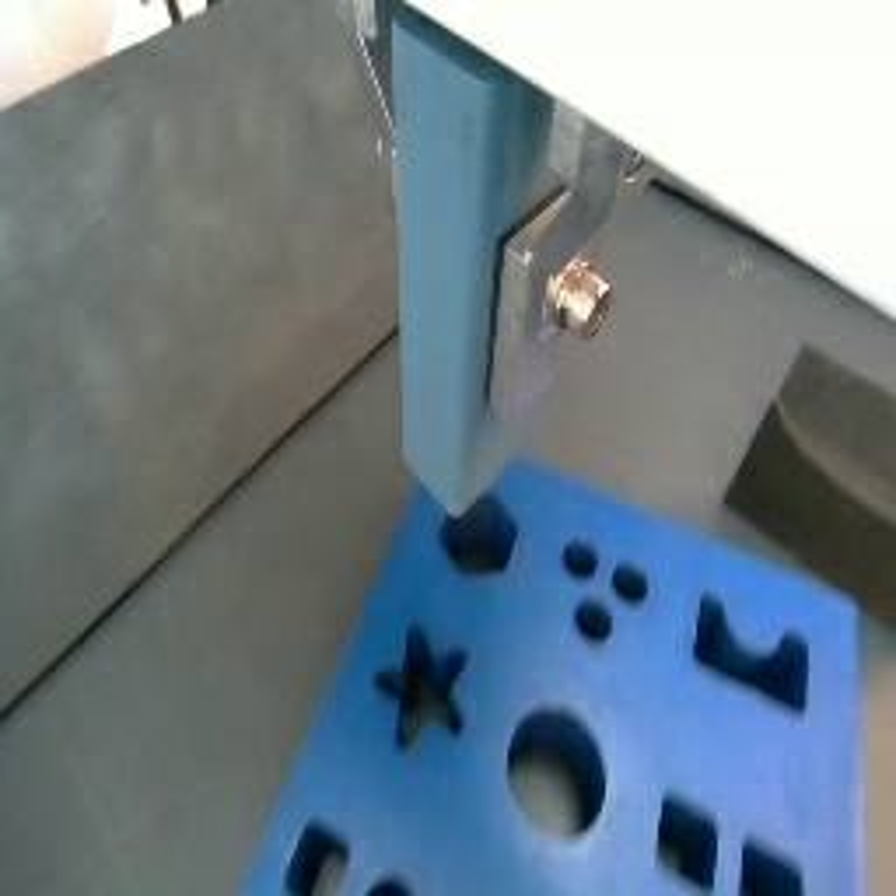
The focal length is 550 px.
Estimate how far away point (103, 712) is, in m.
0.306
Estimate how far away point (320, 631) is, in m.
0.326
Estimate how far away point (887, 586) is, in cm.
30.8
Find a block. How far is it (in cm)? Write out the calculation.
Position in the image: (551, 687)
Opposite edges: (334, 679), (859, 679)
Size in the image = 859 - 334 = 525 px
Actual size: about 24.7 cm
Depth = focal length * actual size / size in the image = 550 * 24.7 / 525 = 25.9 cm
